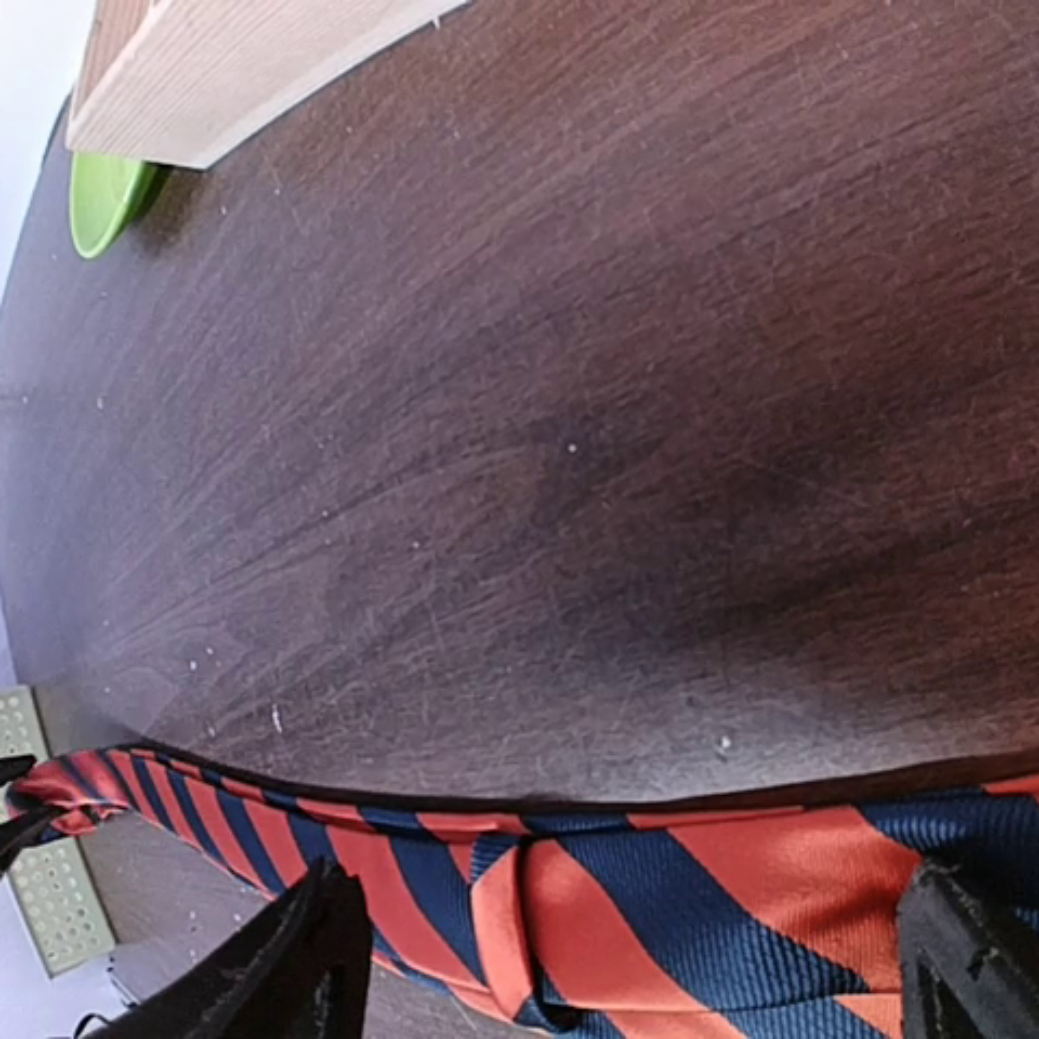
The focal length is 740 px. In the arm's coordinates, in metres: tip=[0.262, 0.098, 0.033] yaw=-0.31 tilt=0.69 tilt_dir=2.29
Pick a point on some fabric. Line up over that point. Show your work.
Fabric: pixel (659, 925)
Where the gripper would land: (710, 842)
Offset right in the image: about -0.008 m
Offset up in the image: about -0.018 m
Image right, in the arm's axes = (cos(yaw), sin(yaw)) = (cos(-0.31), sin(-0.31)) = (0.952, -0.305)
Image up, in the arm's axes = (-sin(yaw), cos(yaw)) = (0.305, 0.952)
Move = offset right * image right + offset up * image up = -0.008 * (0.952, -0.305) + (-0.018) * (0.305, 0.952) = (-0.013, -0.015) m
Goal = tip + move = (0.262, 0.098) + (-0.013, -0.015) = (0.249, 0.083) m
Distance to move = sqrt((-0.013)^2 + (-0.015)^2) = 0.01985 m
Already lined up (within 0.02 m)? 0.01985 < 0.02, so yes
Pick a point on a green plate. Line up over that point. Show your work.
Green plate: pixel (111, 185)
Where the gripper would land: (710, 842)
Offset right in the image: about -0.299 m
Offset up in the image: about 0.199 m
Image right, in the arm's axes = (cos(yaw), sin(yaw)) = (cos(-0.31), sin(-0.31)) = (0.952, -0.305)
Image up, in the arm's axes = (-sin(yaw), cos(yaw)) = (0.305, 0.952)
Move = offset right * image right + offset up * image up = -0.299 * (0.952, -0.305) + 0.199 * (0.305, 0.952) = (-0.224, 0.281) m
Goal = tip + move = (0.262, 0.098) + (-0.224, 0.281) = (0.038, 0.379) m
Distance to move = sqrt((-0.224)^2 + 0.281^2) = 0.359 m
Already lined up (within 0.02 m)? 0.359 >= 0.02, so no
